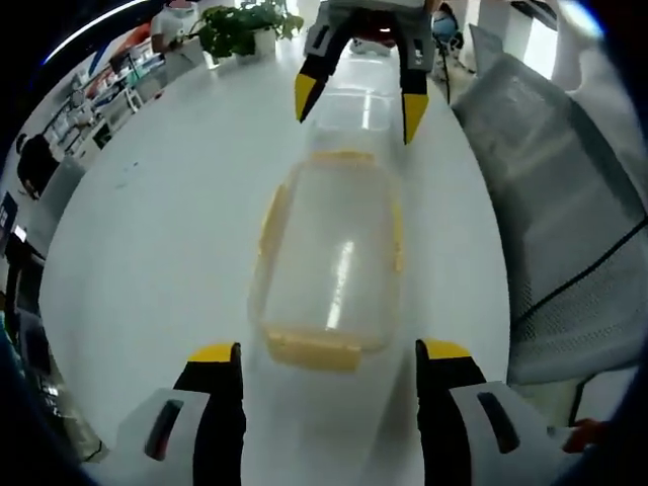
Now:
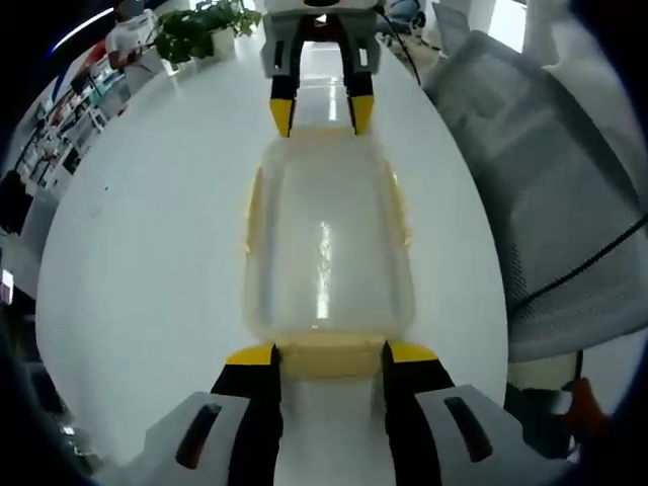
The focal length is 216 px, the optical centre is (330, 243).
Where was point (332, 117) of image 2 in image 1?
[364, 126]
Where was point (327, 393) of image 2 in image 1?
[318, 385]
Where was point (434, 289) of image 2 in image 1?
[440, 297]
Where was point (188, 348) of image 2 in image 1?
[192, 321]
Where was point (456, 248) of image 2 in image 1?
[466, 261]
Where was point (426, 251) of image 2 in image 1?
[436, 260]
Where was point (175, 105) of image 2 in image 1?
[213, 98]
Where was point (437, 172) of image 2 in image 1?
[457, 187]
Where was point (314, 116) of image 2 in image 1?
[345, 123]
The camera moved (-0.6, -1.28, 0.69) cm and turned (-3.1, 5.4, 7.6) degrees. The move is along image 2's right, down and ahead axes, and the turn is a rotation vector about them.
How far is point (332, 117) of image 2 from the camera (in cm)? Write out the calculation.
Same point in image 1: (364, 126)
Lens distortion: too large to triangulate
Depth by eye ≈ 24.3 cm
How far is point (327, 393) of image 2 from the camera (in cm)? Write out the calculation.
Same point in image 1: (318, 385)
Lens distortion: too large to triangulate
Depth by eye ≈ 12.9 cm
